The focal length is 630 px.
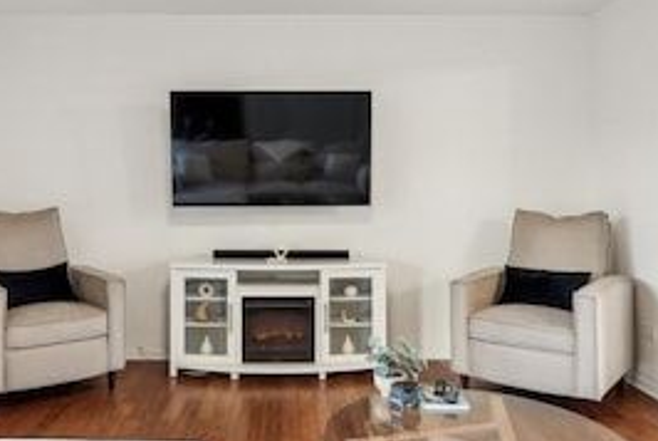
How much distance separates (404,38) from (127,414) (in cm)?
286

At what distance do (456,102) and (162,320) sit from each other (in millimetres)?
2419

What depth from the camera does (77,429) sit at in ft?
9.53

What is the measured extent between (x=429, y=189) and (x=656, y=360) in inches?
62.3

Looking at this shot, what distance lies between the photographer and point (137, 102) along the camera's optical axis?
13.2 ft

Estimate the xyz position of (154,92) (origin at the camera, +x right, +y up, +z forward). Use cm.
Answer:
(-117, 84, 403)

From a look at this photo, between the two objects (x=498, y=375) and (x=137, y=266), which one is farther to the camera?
(x=137, y=266)

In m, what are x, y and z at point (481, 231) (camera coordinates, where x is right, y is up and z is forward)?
(0.97, -0.06, 4.27)

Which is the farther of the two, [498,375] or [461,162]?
[461,162]

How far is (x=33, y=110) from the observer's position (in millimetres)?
3940

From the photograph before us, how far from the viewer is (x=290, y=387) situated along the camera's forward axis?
365 centimetres

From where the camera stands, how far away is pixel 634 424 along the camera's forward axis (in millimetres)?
3220

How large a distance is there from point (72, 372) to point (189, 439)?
0.87 meters

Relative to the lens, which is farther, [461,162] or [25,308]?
[461,162]

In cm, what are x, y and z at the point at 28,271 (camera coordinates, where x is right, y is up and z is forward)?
(-177, -29, 353)

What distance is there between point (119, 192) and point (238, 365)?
4.51ft

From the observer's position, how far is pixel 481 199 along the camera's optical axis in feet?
14.0

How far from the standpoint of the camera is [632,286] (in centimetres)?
373

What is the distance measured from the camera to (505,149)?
429cm

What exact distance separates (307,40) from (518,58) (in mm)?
1388

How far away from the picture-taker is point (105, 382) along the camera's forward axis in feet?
11.8
